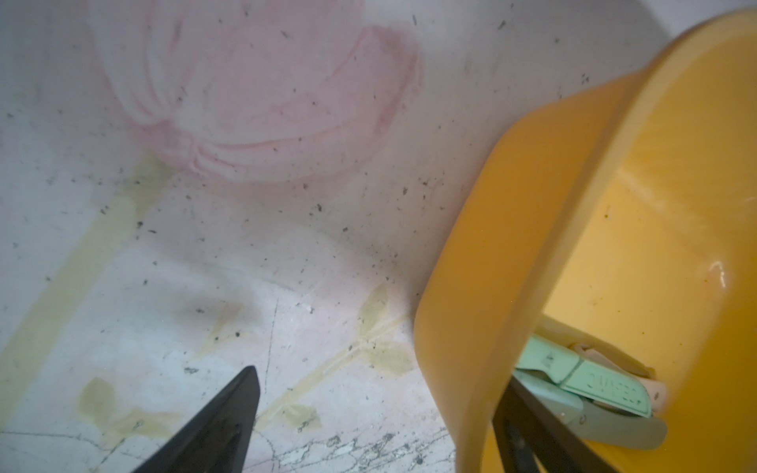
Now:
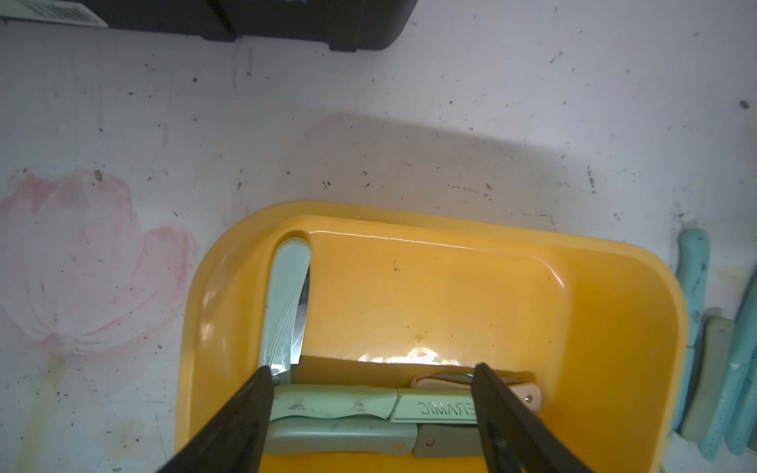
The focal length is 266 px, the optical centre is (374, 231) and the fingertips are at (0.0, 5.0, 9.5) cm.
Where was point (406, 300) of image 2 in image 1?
[601, 256]
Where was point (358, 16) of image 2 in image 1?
out of view
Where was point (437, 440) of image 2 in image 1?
[588, 419]
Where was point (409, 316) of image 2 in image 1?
[596, 275]
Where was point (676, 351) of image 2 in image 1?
out of view
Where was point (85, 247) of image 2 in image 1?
[270, 2]
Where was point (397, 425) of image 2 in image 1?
[565, 393]
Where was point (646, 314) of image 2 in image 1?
out of view
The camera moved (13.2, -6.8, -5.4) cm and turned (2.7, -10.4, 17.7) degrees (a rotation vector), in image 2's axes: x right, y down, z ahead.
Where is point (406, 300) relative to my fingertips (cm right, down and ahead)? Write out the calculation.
Same point in image 1: (601, 256)
Lens distortion: small
Without the rotation = (601, 256) rotated by (-2.7, 10.4, -17.7) degrees = (698, 182)
Parallax in x = 698 - 406 = 292 px
Pixels from centre = 698 - 374 = 324 px
Depth = (focal length · move right - pixels from centre · move ahead) / parallax = (266 · 13.2 - 324 · (-5.4)) / 292 = (3511.2 - (-1749.6)) / 292 = 5260.8 / 292 = 18.0 cm
Right of the camera ≈ 2.2 cm
Down from the camera ≈ 4.4 cm
From the fingertips = (right, down, depth) - fingertips = (2.2, 4.4, 18.0) - (0.0, 5.0, 9.5) = (2.2, -0.6, 8.5) cm
Between the fingers? no
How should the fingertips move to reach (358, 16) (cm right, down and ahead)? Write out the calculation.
Same point in image 1: out of view, so can't triangulate
Depth by eye ≈ 12.7 cm
Right of the camera ≈ -0.8 cm
Down from the camera ≈ -9.7 cm
From the fingertips = (right, down, depth) - fingertips = (-0.8, -9.7, 12.7) - (0.0, 5.0, 9.5) = (-0.8, -14.7, 3.2) cm
Between the fingers? no
